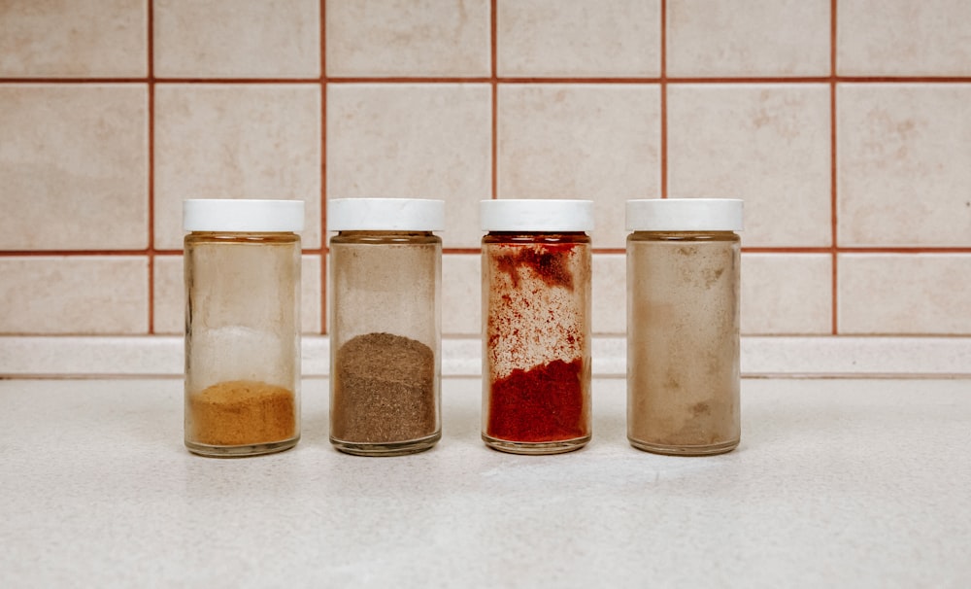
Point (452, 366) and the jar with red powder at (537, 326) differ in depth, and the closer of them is the jar with red powder at (537, 326).
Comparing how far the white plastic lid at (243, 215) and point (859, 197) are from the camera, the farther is point (859, 197).
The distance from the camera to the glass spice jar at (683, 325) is 515 millimetres.
